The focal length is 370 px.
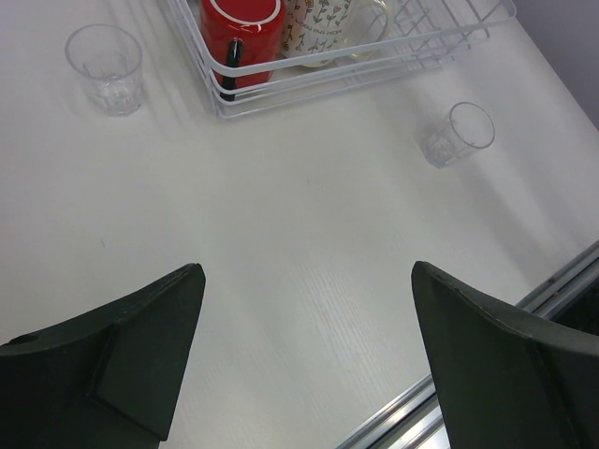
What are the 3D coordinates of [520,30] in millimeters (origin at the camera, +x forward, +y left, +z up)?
(638, -382, 344)

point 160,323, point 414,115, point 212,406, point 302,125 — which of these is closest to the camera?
point 160,323

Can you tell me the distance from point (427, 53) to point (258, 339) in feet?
1.559

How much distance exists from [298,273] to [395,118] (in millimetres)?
257

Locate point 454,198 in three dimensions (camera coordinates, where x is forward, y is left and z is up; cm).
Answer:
(47.9, -19.7, 3.5)

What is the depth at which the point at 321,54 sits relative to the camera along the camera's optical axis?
395 mm

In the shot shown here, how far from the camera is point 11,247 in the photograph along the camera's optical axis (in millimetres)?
326

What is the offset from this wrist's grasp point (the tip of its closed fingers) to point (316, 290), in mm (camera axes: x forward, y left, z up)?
(241, -12, -50)

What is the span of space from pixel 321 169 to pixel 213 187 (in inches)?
5.05

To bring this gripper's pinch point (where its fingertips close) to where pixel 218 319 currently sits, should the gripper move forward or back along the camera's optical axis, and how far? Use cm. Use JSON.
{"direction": "forward", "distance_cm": 20.5}

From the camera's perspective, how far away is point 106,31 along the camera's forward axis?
34.8 cm

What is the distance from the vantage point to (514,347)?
7.4 cm

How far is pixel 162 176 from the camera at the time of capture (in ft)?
1.258

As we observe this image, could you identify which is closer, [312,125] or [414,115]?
[312,125]

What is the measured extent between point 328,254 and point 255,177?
4.70 inches

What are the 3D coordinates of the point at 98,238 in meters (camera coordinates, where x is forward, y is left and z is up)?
(0.348, 0.197, -0.012)

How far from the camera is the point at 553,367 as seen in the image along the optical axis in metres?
0.063

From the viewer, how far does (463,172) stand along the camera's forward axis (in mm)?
498

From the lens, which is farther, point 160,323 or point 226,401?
point 226,401

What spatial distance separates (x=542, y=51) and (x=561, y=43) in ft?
0.097

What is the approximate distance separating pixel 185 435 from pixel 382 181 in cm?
34.2

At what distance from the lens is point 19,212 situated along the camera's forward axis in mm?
337

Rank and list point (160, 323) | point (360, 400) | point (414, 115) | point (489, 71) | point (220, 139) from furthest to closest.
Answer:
1. point (489, 71)
2. point (414, 115)
3. point (220, 139)
4. point (360, 400)
5. point (160, 323)

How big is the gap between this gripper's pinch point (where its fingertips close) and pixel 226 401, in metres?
0.246

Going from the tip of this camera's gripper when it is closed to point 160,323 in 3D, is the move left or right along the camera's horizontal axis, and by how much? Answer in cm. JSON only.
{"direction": "left", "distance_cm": 4.3}

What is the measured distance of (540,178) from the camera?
0.536m

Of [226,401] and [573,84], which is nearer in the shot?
[226,401]
